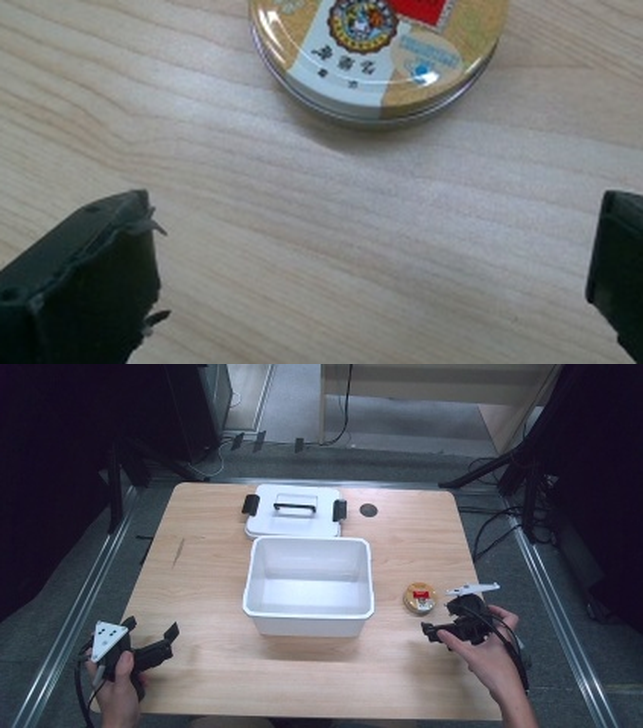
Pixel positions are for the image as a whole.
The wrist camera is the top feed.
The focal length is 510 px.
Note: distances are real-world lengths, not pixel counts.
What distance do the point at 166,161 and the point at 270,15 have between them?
52 mm

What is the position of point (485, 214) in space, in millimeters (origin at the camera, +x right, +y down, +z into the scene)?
(47, 9, 142)

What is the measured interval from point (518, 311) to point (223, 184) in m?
0.090

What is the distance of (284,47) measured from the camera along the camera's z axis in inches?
5.15

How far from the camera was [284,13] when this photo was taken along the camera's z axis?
133 mm

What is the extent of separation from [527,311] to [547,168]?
1.63 inches

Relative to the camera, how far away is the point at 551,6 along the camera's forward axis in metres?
0.155

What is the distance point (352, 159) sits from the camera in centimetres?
14.7

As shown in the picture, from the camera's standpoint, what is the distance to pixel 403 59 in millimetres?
129

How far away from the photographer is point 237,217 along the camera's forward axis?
0.145 metres

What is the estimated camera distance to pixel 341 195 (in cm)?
14.5

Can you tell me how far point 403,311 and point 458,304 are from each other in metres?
0.015

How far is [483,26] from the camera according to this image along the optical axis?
13.0cm

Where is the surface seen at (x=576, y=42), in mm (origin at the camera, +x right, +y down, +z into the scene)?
(78, -43, 152)
